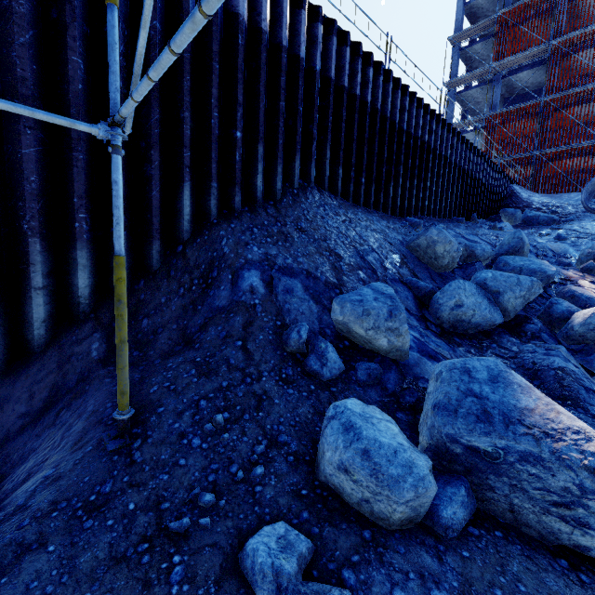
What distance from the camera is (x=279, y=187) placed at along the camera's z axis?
6.38m

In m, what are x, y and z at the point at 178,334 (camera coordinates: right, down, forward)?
(-1.70, 0.53, 4.26)

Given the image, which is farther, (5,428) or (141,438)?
(5,428)

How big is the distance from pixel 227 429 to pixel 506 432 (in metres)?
2.30

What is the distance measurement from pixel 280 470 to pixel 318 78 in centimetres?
770

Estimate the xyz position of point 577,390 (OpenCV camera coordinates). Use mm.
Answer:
(3736, 1233, 3965)

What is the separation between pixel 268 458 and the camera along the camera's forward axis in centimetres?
266

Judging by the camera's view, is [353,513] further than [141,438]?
No

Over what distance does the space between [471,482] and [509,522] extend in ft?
1.08

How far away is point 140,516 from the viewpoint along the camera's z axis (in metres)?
2.19

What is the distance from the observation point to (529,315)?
612 centimetres

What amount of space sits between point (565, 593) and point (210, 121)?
668 cm

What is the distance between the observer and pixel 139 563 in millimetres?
1889

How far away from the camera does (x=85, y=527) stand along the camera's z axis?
2.13 metres

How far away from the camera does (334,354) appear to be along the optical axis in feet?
12.5

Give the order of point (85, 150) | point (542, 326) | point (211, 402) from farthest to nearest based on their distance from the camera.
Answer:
1. point (542, 326)
2. point (85, 150)
3. point (211, 402)

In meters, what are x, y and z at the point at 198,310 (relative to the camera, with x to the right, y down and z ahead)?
(-1.50, 0.20, 4.50)

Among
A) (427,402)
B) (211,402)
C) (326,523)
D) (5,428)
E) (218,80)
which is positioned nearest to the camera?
(326,523)

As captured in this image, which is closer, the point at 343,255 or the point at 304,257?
the point at 304,257

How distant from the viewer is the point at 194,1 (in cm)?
489

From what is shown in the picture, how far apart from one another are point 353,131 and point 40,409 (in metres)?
8.43

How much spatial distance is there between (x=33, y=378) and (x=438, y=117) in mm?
13489

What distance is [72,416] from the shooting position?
3348 millimetres
